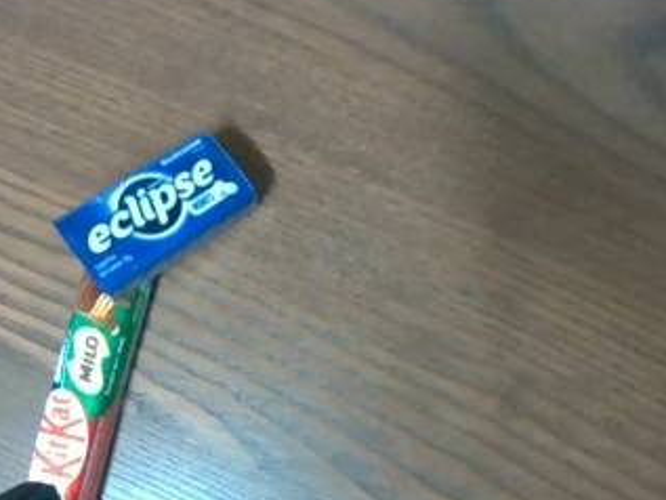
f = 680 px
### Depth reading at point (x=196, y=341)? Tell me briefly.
Along the camera's viewing axis, point (x=196, y=341) is 31.7 cm out.

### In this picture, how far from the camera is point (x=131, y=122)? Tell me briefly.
Point (x=131, y=122) is at a depth of 33.7 cm.

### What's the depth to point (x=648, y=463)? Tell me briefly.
In this image, the depth of point (x=648, y=463) is roughly 29.5 cm.

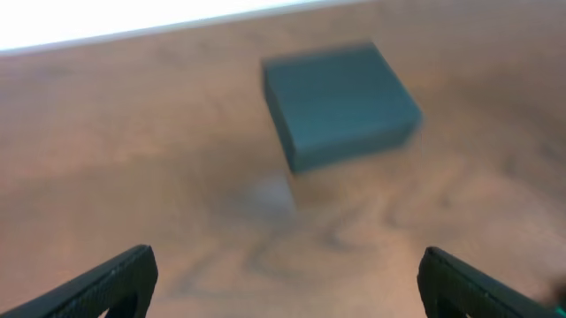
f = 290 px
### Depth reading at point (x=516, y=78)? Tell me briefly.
Along the camera's viewing axis, point (x=516, y=78) is 59.5 cm out.

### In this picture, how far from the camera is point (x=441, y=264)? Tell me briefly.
Point (x=441, y=264) is at a depth of 8.2 cm.

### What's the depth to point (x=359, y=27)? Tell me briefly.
In this image, the depth of point (x=359, y=27) is roughly 67.4 cm.

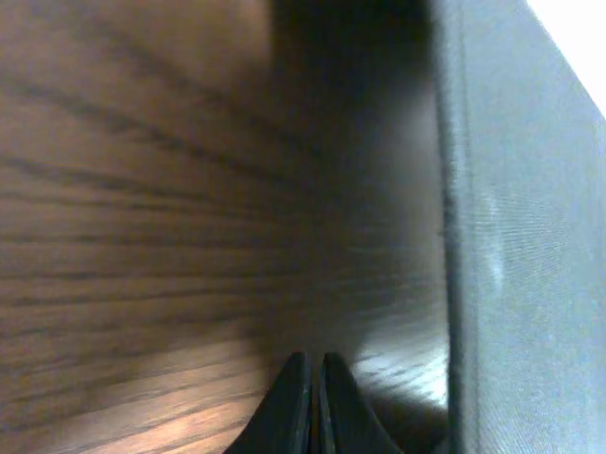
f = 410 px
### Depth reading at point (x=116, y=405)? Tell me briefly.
Along the camera's viewing axis, point (x=116, y=405) is 9.1 cm out.

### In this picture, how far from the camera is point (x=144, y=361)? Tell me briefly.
Point (x=144, y=361) is at a depth of 9.5 cm.

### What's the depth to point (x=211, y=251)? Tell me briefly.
In this image, the depth of point (x=211, y=251) is roughly 10.6 cm.

